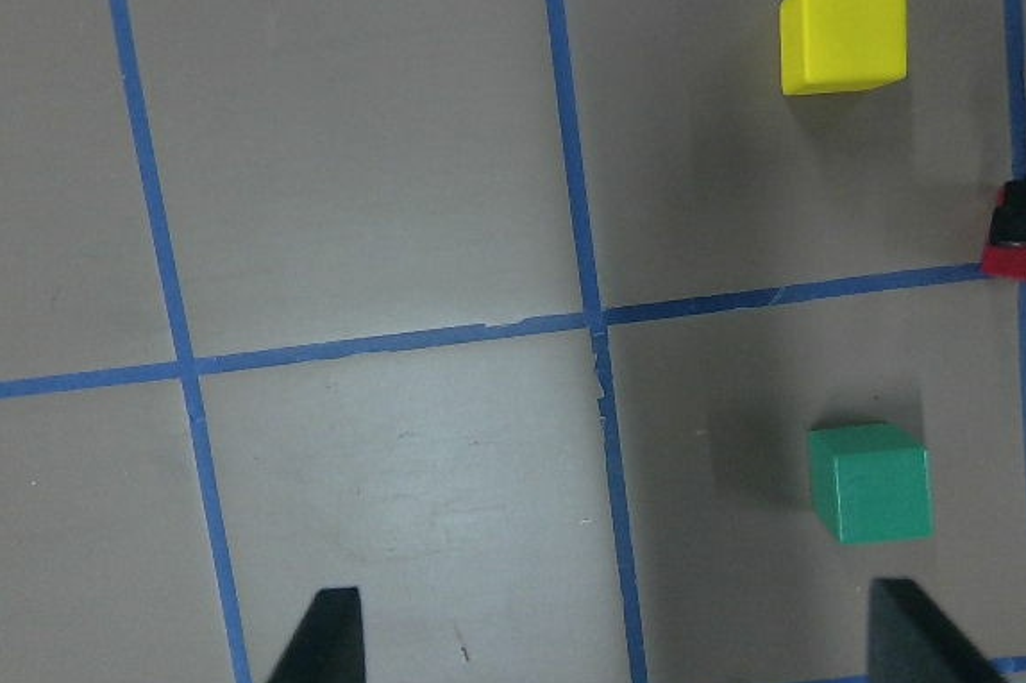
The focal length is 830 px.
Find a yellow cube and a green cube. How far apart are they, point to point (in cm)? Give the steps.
Yellow cube: at (844, 24), depth ≈ 39.9 cm
Green cube: at (867, 469), depth ≈ 42.9 cm
Offset across the image ≈ 22.2 cm
Depth offset = 42.9 - 39.9 = 3.0 cm
Straight-line distance = √(offset across the image² + depth offset²) = √(22.2² + 3.0²) = 22.4 cm
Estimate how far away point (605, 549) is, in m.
0.490
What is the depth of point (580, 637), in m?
0.498
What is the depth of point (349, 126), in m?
0.462
